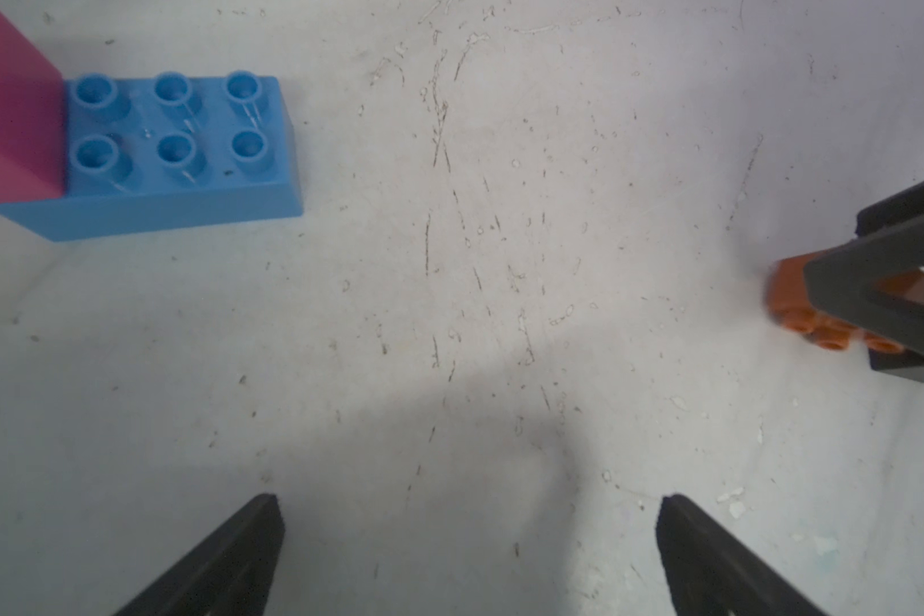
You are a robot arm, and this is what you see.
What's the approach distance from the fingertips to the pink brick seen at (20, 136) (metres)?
Around 0.022 metres to go.
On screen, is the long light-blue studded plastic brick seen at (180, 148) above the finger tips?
Yes.
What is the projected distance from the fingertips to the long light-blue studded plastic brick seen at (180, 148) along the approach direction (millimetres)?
About 39 millimetres.
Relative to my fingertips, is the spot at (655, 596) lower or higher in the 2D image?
The spot at (655, 596) is lower in the 2D image.
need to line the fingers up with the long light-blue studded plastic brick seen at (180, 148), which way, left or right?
That's left.
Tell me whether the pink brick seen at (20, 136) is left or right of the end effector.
Should be left.
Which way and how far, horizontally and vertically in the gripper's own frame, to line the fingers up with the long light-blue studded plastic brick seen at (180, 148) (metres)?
Shift 0.073 metres to the left and 0.076 metres up.
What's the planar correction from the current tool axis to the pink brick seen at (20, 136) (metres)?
The sideways and vertical offset from the gripper's axis to the pink brick seen at (20, 136) is 0.092 metres to the left and 0.080 metres up.
